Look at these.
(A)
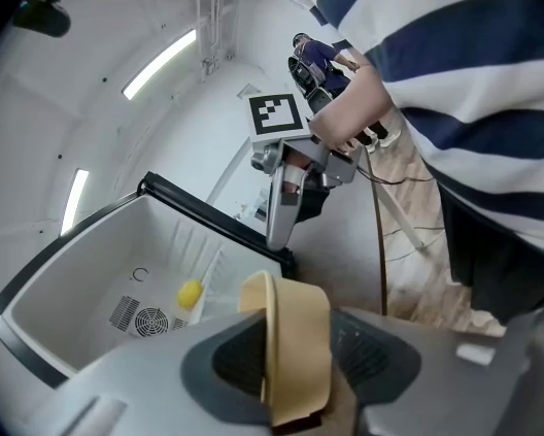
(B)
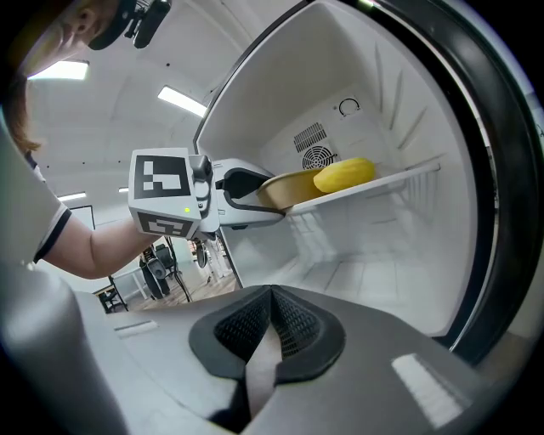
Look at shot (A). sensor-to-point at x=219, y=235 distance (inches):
16.6
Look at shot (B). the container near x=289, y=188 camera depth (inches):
7.3
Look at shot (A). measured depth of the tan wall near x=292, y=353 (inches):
2.7
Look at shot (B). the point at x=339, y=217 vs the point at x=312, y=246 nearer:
point at x=339, y=217
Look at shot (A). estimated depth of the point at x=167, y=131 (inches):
114.6
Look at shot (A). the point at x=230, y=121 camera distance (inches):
126.6
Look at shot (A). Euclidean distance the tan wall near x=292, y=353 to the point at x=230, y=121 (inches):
155.9
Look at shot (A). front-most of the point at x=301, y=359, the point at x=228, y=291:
point at x=301, y=359
